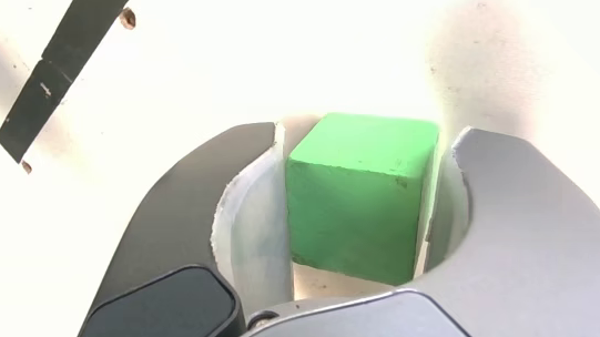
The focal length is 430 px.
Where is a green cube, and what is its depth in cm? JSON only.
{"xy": [355, 173], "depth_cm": 12.1}
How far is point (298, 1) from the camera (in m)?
0.14
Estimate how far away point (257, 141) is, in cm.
10.7
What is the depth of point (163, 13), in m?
0.17
